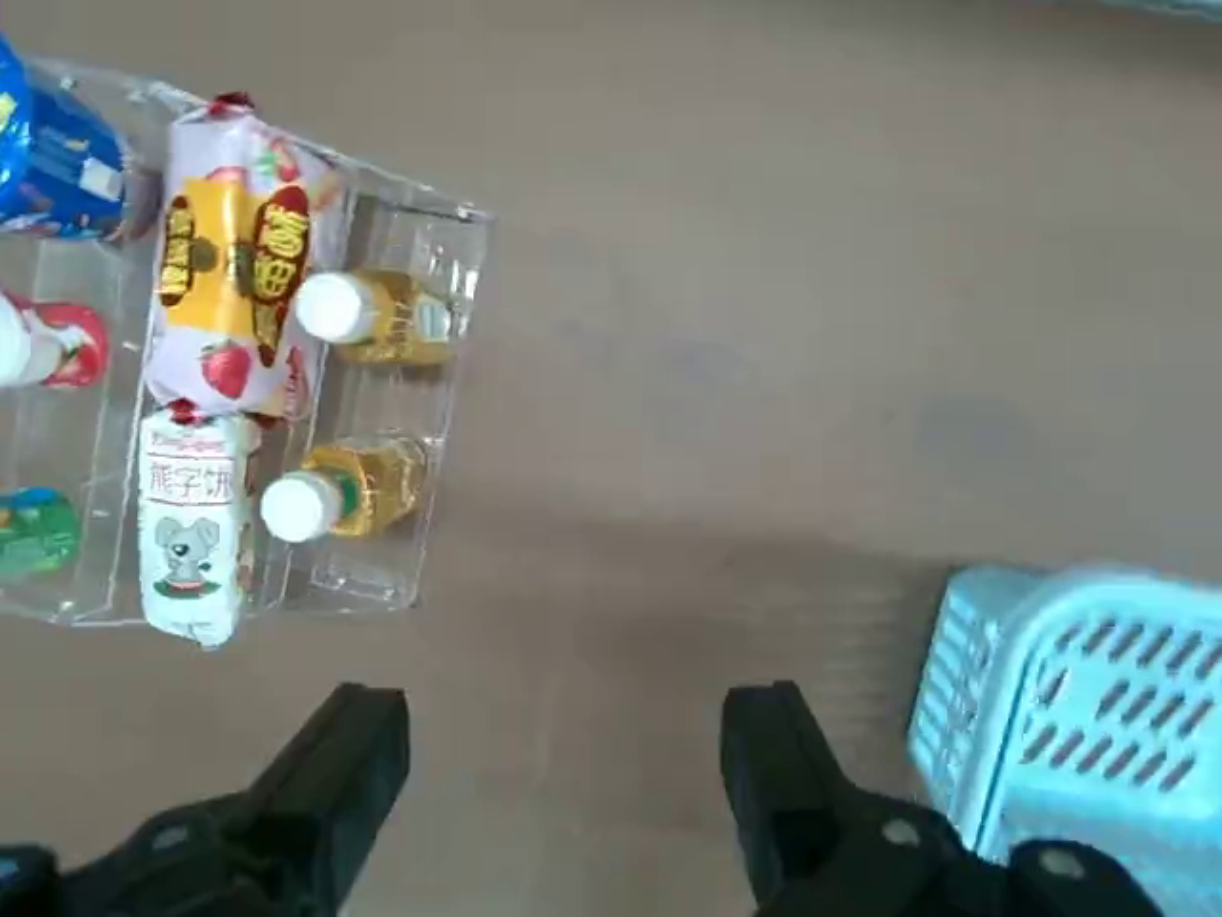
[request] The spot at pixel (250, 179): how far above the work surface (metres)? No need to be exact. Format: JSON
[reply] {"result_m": 0.16}
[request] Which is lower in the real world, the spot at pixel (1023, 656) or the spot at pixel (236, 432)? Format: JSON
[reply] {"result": "spot at pixel (236, 432)"}
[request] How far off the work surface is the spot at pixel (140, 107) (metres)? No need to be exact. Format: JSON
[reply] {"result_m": 0.17}
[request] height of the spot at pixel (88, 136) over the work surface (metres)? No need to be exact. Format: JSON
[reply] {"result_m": 0.21}
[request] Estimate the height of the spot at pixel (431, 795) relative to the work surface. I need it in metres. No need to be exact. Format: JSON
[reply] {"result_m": 0.00}
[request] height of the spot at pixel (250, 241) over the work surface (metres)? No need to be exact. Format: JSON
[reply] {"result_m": 0.16}
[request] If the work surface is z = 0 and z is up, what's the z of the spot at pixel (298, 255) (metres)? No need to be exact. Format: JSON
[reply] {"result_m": 0.12}
